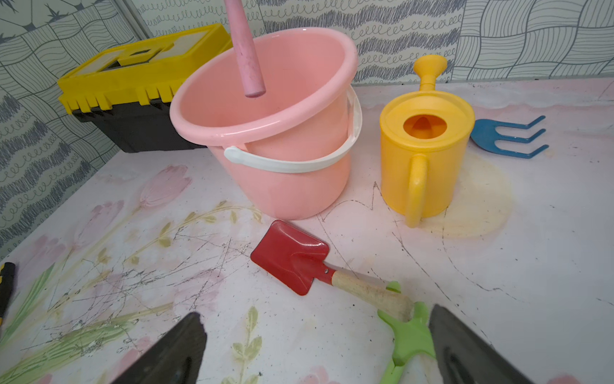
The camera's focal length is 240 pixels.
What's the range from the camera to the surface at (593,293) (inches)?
8.9 in from the camera.

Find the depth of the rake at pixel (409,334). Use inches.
Maybe 9.4 in.

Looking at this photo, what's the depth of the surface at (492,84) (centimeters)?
Approximately 43.8 cm.

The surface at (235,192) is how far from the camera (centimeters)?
I'd say 43.4 cm.

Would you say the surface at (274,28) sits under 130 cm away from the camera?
Yes.

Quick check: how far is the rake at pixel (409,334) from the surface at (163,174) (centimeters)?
Around 52.6 cm, point to point.

